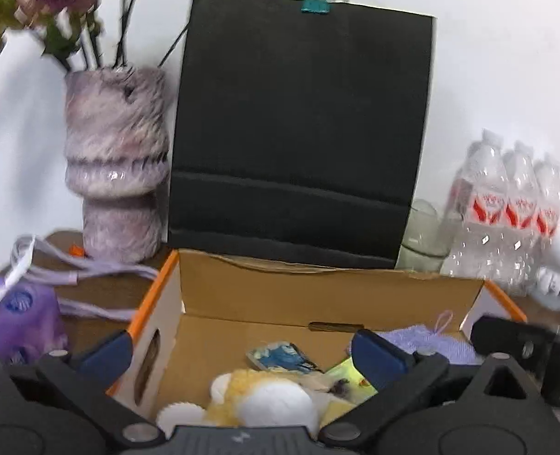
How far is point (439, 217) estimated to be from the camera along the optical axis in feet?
1.54

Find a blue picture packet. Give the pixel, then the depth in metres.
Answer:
(283, 356), 0.278 metres

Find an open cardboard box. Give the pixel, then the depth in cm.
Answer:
(329, 280), 32.3 cm

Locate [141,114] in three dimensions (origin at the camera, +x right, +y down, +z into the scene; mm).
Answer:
(-150, -128, 345)

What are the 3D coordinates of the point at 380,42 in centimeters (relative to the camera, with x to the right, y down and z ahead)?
(10.5, -18.6, 30.1)

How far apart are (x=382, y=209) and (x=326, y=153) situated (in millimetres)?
83

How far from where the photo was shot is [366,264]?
14.80 inches

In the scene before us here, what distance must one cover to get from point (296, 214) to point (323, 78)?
0.479 feet

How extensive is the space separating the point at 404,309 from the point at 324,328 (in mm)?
88

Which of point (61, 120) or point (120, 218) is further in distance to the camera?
point (61, 120)

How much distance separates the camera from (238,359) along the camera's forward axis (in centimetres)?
28.7

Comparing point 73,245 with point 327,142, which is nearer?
point 327,142

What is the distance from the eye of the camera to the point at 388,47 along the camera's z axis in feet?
0.99

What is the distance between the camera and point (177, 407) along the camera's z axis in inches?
8.11

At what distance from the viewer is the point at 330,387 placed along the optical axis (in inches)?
8.88

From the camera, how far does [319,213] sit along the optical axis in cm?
36.4

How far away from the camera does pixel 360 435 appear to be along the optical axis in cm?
5.7

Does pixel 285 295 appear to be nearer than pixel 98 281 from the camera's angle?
Yes

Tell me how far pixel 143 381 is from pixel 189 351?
3.28 inches
